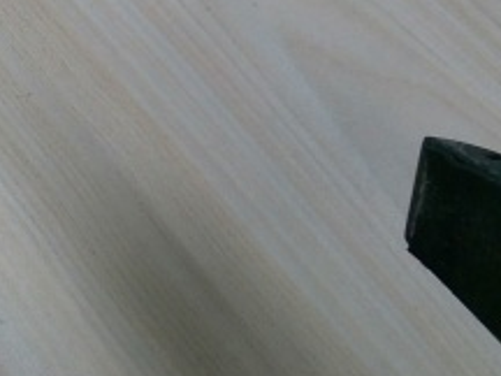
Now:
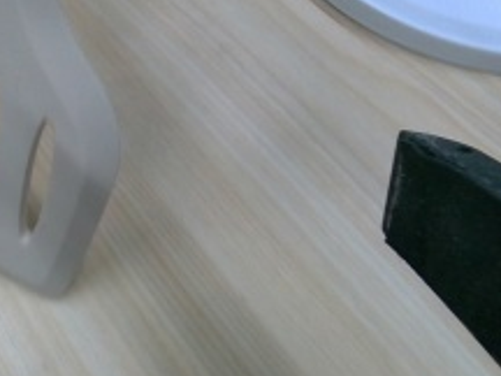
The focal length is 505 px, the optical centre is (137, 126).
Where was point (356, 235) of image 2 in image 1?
[151, 29]
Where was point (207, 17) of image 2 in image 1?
out of view
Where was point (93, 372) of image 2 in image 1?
out of view
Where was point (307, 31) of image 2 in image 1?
out of view
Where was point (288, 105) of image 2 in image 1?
out of view
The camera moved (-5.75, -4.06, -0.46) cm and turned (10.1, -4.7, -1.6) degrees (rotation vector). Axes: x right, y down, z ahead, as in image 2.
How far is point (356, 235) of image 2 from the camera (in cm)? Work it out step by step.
Same point in image 1: (151, 29)
Lens distortion: small
Corrected for the turn = (151, 29) rotated by (-10.1, 4.7, 1.6) degrees = (194, 120)
Shift in x = 194 - 356 = -162 px
Pixels from centre = 194 - 137 = 57 px
Depth = (focal length * move right - pixels from centre * move ahead) / shift = (505 * (-5.75) - 57 * (-0.46)) / (-162) = (-2903.75 - (-26.22)) / (-162) = -2877.53 / (-162) = 17.8 cm
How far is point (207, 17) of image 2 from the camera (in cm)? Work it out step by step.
Same point in image 1: out of view, so can't triangulate
Estimated depth ~ 21.8 cm
